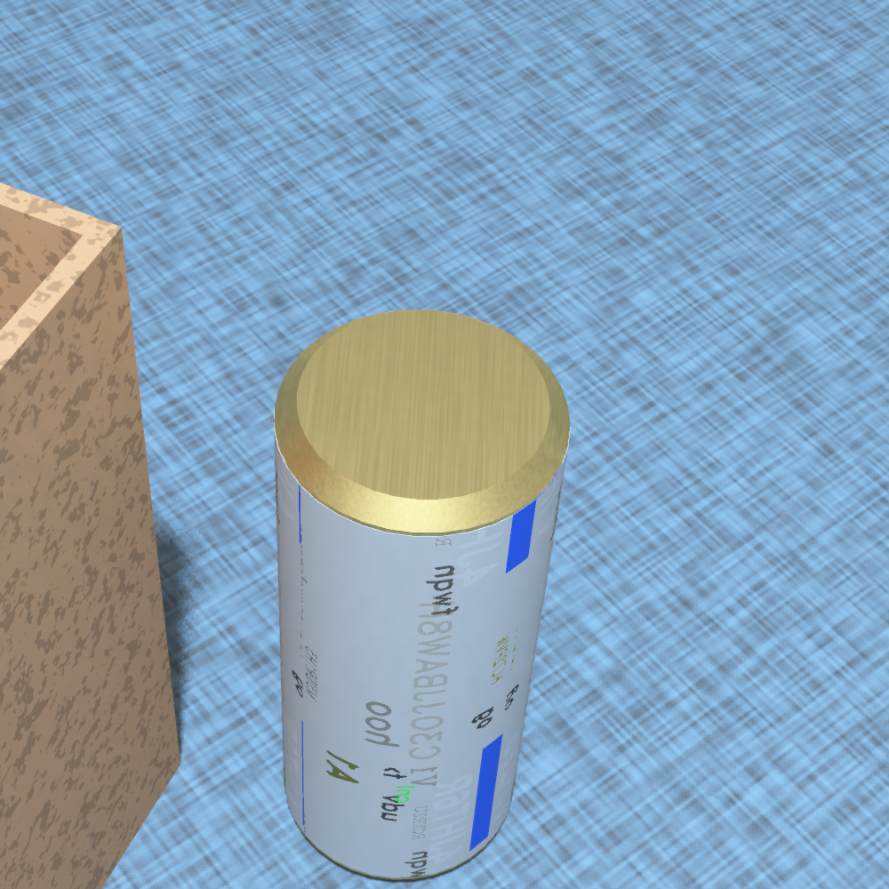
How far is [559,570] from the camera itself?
473mm

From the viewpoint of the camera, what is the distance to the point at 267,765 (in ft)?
1.418

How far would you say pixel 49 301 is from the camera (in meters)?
0.290

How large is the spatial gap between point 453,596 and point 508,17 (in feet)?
1.108

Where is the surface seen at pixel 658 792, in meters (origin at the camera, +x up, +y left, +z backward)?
(-0.081, -0.050, -0.433)

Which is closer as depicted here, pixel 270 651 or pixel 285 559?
pixel 285 559

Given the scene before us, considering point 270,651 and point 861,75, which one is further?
point 861,75

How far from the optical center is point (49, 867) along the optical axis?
37.5cm

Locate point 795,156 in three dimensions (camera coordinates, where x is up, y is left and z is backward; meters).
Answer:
(0.090, -0.110, -0.583)

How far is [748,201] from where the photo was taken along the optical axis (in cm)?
56.8

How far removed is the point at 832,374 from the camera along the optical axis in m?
0.523

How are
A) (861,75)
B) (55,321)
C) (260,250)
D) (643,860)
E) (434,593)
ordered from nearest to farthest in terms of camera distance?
(55,321)
(434,593)
(643,860)
(260,250)
(861,75)

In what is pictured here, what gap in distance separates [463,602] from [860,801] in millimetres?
149

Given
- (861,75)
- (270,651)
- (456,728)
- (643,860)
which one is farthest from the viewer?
(861,75)

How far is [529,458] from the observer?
32.2cm

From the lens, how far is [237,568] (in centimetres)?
46.8

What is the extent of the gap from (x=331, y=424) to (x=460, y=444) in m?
0.023

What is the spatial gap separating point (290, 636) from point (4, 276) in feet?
0.303

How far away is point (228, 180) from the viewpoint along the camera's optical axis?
56.2 centimetres

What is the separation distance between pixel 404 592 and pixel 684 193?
0.899 feet

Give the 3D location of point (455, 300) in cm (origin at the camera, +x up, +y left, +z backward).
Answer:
(4.1, -0.3, -53.4)

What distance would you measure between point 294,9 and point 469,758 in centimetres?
32.3

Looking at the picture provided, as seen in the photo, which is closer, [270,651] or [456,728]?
[456,728]
